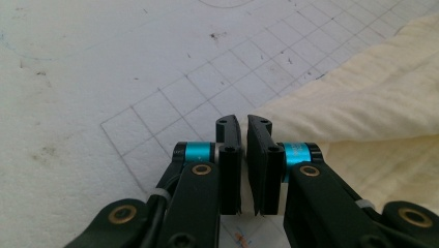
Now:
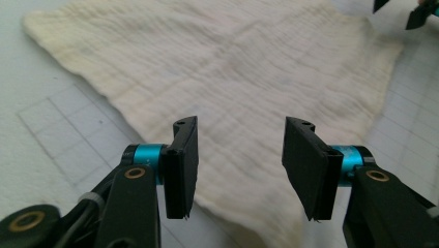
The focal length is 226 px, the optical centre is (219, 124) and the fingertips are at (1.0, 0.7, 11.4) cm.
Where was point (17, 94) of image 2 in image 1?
[98, 99]
